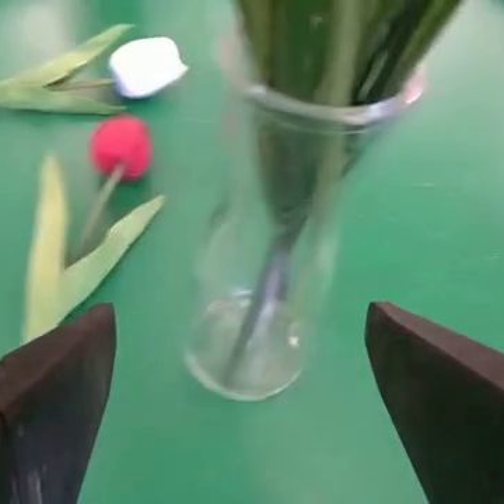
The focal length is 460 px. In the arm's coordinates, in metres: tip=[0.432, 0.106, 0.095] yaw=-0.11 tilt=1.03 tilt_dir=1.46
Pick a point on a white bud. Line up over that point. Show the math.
White bud: pixel (146, 63)
Going straight down, the gripper lands at: (220, 441)
Gap right in the image ≈ -0.042 m
Gap up in the image ≈ 0.228 m
Image right, in the arm's axes = (cos(yaw), sin(yaw)) = (cos(-0.11), sin(-0.11)) = (0.994, -0.110)
Image up, in the arm's axes = (-sin(yaw), cos(yaw)) = (0.110, 0.994)
Move = gap right × image right + gap up × image up = -0.042 × (0.994, -0.110) + 0.228 × (0.110, 0.994) = (-0.017, 0.231) m
Target = tip + move = (0.432, 0.106) + (-0.017, 0.231) = (0.415, 0.337) m
Distance to move = √((-0.017)² + 0.231²) = 0.232 m
Already lined up (within 0.02 m)? 0.232 ≥ 0.02, so no
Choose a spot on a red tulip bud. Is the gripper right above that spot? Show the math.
Red tulip bud: pixel (121, 144)
Going straight down, the gripper lands at: (220, 441)
Gap right in the image ≈ -0.052 m
Gap up in the image ≈ 0.150 m
Image right, in the arm's axes = (cos(yaw), sin(yaw)) = (cos(-0.11), sin(-0.11)) = (0.994, -0.110)
Image up, in the arm's axes = (-sin(yaw), cos(yaw)) = (0.110, 0.994)
Move = gap right × image right + gap up × image up = -0.052 × (0.994, -0.110) + 0.150 × (0.110, 0.994) = (-0.035, 0.155) m
Target = tip + move = (0.432, 0.106) + (-0.035, 0.155) = (0.397, 0.261) m
Distance to move = √((-0.035)² + 0.155²) = 0.159 m
Lined up (within 0.02 m)? 0.159 ≥ 0.02, so no
